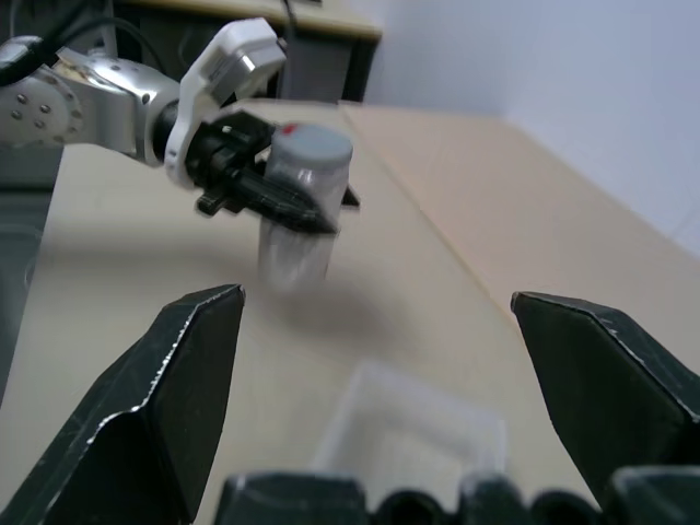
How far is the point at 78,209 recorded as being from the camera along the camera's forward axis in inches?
16.10

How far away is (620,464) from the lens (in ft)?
0.219

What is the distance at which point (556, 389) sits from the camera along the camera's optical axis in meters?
0.085

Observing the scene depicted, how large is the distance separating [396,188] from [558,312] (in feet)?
1.669

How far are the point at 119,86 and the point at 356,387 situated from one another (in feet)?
0.855

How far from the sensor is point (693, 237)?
2.086 ft

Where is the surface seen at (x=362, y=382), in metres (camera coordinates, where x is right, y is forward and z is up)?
(0.016, 0.321, -0.090)

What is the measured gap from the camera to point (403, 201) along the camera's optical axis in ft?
1.827

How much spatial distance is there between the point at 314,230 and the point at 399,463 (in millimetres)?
161

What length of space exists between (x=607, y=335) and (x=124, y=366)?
0.076 metres

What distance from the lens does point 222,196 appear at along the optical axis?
0.276 metres

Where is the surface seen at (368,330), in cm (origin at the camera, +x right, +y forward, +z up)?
(2.2, 36.3, -5.8)

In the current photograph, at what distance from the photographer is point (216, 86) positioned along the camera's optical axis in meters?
0.257

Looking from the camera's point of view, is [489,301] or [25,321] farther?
[489,301]

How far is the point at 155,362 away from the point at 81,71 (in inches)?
11.50

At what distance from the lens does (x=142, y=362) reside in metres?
0.064

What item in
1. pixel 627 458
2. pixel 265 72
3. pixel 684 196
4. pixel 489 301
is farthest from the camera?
pixel 684 196

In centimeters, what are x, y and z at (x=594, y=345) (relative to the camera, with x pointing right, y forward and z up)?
(4.3, 7.3, -1.4)

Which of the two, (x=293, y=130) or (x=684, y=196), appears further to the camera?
(x=684, y=196)

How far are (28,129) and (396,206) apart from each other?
1.237ft

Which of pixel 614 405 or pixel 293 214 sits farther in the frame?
pixel 293 214

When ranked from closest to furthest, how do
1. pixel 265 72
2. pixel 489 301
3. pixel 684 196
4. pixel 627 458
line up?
pixel 627 458 < pixel 265 72 < pixel 489 301 < pixel 684 196

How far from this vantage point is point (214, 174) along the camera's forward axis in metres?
0.272
